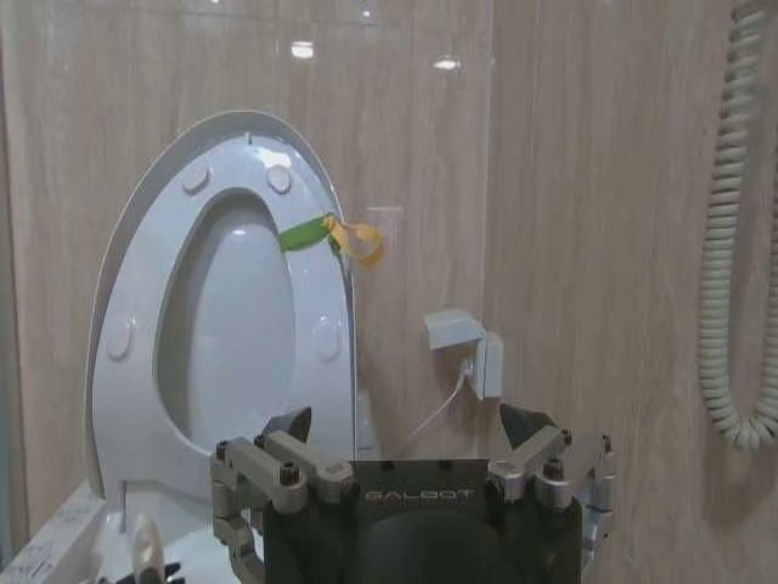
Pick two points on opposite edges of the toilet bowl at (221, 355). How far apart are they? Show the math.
Actual size ≈ 38.9 cm
Opposite edges: (91, 329), (354, 383)
Apparent size = √((354 - 91)² + (383 - 329)²) = 268 px
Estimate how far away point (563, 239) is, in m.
0.601
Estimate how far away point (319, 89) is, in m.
0.927
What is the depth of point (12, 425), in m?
0.925
